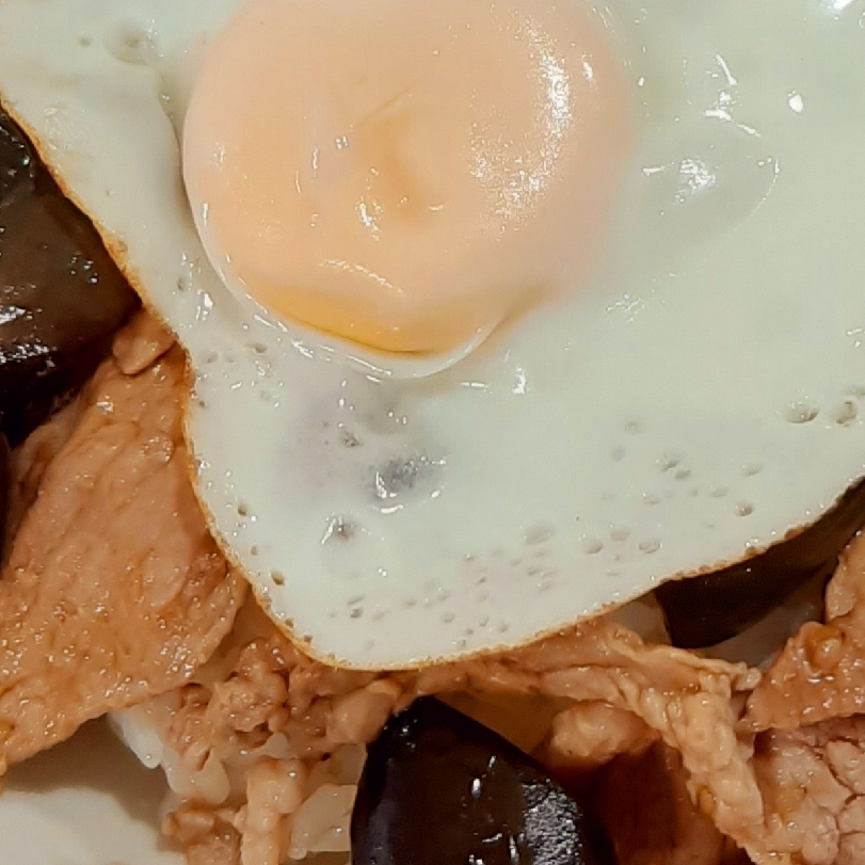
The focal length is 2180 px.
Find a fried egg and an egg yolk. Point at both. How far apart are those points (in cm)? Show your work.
Fried egg: at (542, 182), depth: about 22.5 cm
Egg yolk: at (406, 146), depth: about 22.5 cm
Gap across the image: about 1.5 cm
Depth gap = 22.5 - 22.5 = 0.0 cm
Total distance = sqrt(gap across the image^2 + depth gap^2) = sqrt(1.5^2 + 0.0^2) = 1.5 cm
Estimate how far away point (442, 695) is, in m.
0.23
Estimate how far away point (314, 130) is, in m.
0.23
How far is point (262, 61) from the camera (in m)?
0.23
